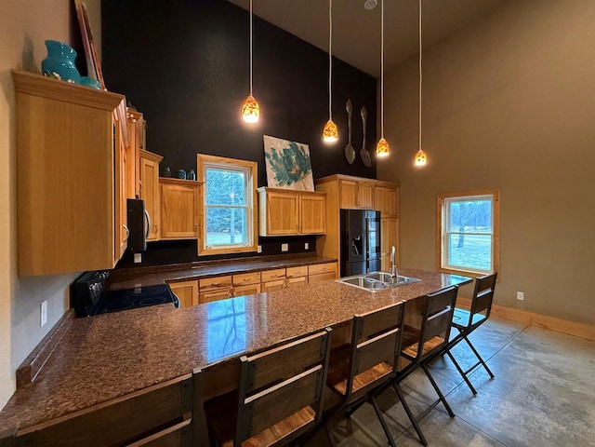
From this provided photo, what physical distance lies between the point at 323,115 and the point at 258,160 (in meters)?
1.80

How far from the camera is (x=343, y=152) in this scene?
210 inches

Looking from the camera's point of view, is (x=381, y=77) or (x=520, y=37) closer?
(x=520, y=37)

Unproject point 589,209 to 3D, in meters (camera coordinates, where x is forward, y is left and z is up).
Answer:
(3.31, -3.75, 0.17)

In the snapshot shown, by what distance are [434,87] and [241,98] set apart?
360 centimetres

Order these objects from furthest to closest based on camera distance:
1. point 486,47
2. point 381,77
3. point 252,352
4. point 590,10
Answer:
point 381,77 → point 486,47 → point 590,10 → point 252,352

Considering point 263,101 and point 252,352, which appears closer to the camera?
point 252,352

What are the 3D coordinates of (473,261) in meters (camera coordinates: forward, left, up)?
(4.45, -3.04, -0.65)

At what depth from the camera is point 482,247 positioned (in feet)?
14.2

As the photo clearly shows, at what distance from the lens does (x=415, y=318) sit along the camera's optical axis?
8.11 feet

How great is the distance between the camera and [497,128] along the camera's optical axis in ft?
13.4

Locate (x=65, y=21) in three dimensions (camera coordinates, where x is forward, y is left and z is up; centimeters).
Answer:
(177, 160, 138)

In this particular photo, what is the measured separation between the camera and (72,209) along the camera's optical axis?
115 cm

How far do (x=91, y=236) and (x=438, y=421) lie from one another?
2.56m

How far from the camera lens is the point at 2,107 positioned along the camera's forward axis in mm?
955

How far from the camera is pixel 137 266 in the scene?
10.5ft

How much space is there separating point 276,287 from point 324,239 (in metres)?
1.41

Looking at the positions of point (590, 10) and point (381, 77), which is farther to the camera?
point (381, 77)

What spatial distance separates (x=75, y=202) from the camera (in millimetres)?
1155

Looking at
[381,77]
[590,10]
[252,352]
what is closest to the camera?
[252,352]

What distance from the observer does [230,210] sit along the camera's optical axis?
3988mm

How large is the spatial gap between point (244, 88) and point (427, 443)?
465cm

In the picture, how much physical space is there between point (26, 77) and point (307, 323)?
1707mm
